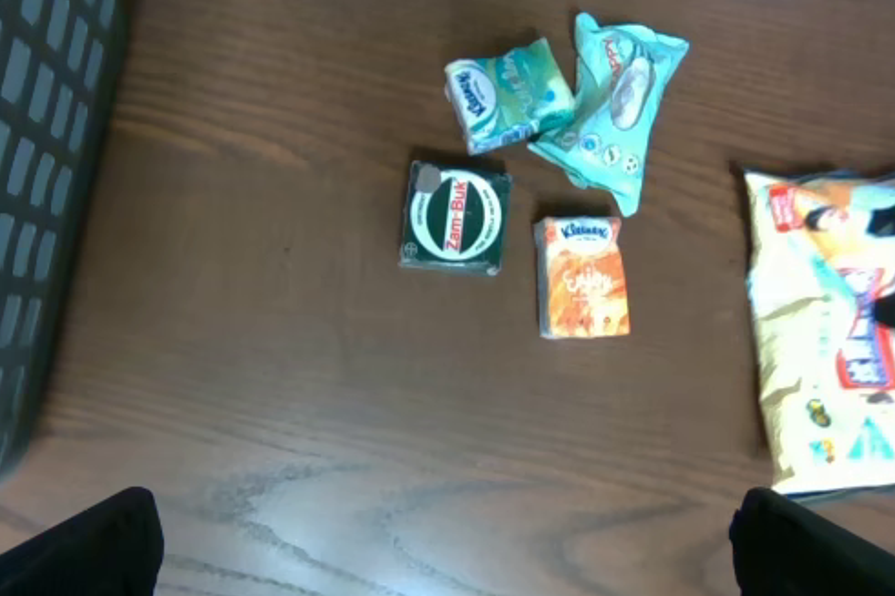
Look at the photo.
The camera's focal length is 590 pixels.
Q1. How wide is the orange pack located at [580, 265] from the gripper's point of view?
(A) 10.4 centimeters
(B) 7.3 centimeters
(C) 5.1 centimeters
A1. C

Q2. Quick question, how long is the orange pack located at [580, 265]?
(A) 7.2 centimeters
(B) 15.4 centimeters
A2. A

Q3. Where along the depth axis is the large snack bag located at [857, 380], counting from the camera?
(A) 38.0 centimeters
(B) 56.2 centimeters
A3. A

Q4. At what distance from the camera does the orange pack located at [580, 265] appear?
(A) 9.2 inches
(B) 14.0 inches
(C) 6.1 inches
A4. B

